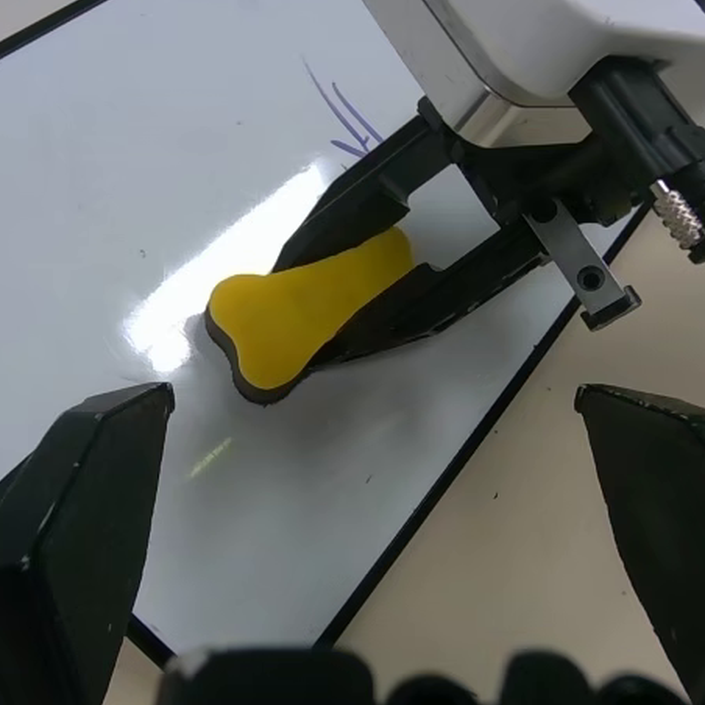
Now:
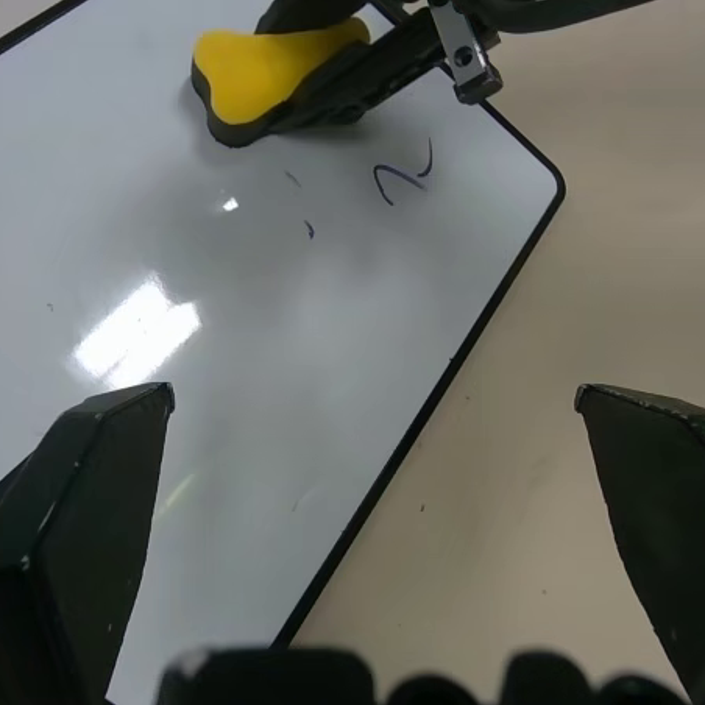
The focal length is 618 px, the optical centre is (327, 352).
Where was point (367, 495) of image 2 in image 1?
[437, 478]
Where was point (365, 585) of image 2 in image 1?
[430, 569]
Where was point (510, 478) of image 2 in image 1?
[585, 477]
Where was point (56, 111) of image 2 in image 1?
[162, 66]
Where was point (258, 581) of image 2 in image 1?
[323, 552]
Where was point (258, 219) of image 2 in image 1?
hidden
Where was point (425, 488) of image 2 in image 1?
[496, 479]
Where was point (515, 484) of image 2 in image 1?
[590, 484]
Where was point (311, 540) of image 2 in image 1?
[378, 517]
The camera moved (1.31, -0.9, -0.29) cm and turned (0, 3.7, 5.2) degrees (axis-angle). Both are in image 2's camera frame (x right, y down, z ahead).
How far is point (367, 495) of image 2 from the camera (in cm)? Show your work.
Match in image 1: (437, 478)
Lens distortion: small
Without the rotation = (437, 478) rotated by (0, -3.7, -5.2) degrees = (407, 468)
Shift in x = 407 - 367 = 40 px
Pixels from centre = 407 - 327 = 80 px
Depth = (focal length * move right - pixels from centre * move ahead) / shift = (618 * 1.31 - 80 * (-0.29)) / 40 = (809.58 - (-23.2)) / 40 = 832.78 / 40 = 20.8 cm
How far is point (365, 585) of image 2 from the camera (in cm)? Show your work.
Match in image 1: (430, 569)
Lens distortion: small
Without the rotation = (430, 569) rotated by (0, -3.7, -5.2) degrees = (408, 559)
Shift in x = 408 - 365 = 43 px
Pixels from centre = 408 - 327 = 81 px
Depth = (focal length * move right - pixels from centre * move ahead) / shift = (618 * 1.31 - 81 * (-0.29)) / 43 = (809.58 - (-23.49)) / 43 = 833.07 / 43 = 19.4 cm
